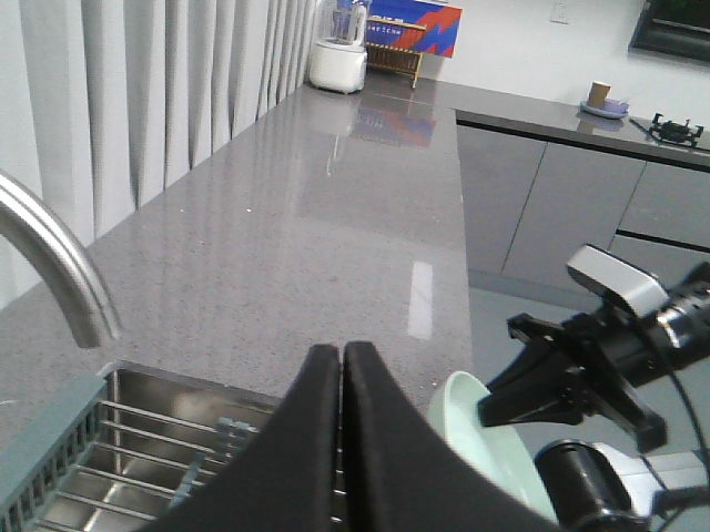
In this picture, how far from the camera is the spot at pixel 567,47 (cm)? 239.1
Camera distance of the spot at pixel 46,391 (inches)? 24.0
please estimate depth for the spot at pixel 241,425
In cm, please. 61.7
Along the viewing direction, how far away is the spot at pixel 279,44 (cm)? 154.6
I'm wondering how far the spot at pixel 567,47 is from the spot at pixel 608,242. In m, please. 0.876
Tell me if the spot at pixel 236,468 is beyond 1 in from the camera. Yes
